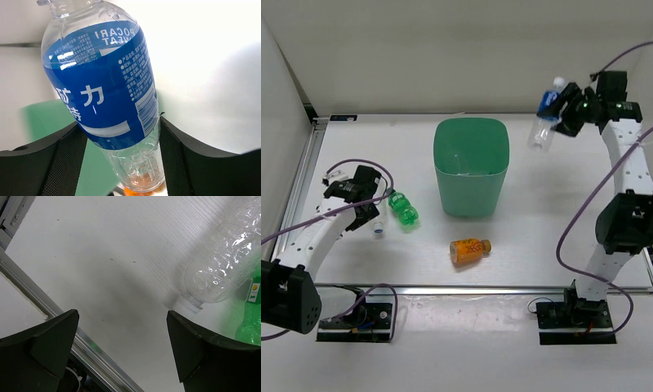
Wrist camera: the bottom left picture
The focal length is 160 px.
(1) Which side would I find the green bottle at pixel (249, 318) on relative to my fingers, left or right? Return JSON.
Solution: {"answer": "right"}
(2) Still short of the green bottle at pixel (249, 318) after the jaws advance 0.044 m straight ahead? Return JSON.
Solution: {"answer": false}
